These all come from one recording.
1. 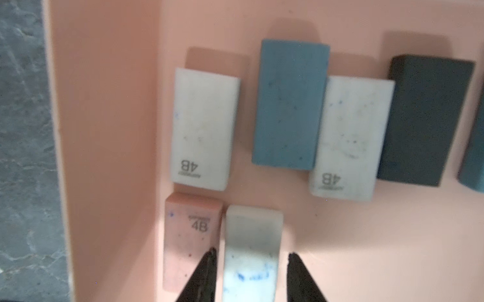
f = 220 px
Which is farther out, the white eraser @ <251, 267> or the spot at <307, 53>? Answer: the white eraser @ <251, 267>
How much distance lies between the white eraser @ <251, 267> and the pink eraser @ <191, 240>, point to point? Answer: about 29 mm
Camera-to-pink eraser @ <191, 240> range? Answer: about 102 mm
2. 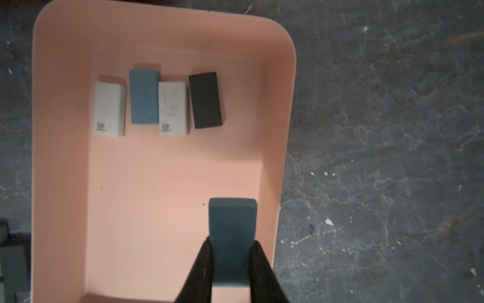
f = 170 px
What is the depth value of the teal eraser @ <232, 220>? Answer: about 88 mm
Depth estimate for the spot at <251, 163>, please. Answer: about 168 mm
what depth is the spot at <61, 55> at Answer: about 129 mm
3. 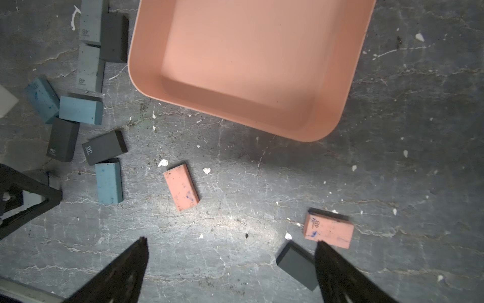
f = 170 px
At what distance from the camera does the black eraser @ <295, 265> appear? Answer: about 181 mm
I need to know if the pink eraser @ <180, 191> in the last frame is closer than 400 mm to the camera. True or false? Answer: true
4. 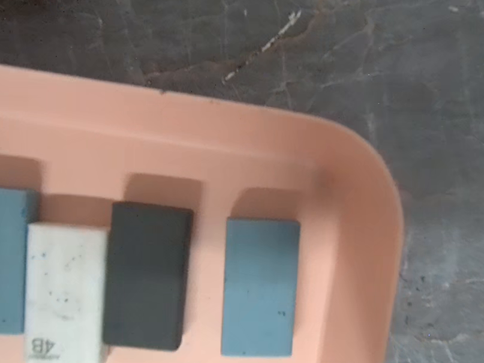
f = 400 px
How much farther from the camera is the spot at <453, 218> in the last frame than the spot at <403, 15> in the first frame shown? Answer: 64 mm
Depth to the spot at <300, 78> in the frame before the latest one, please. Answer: about 176 mm
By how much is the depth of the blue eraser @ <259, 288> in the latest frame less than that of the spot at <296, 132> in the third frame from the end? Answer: 33 mm
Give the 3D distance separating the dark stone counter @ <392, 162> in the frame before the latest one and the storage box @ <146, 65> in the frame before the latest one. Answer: about 264 mm
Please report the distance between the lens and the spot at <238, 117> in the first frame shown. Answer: about 97 mm
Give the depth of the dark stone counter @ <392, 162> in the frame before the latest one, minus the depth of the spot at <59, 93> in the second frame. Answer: 45 mm
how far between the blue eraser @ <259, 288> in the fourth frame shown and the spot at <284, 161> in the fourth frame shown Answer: about 42 mm
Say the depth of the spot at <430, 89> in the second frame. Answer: about 174 mm
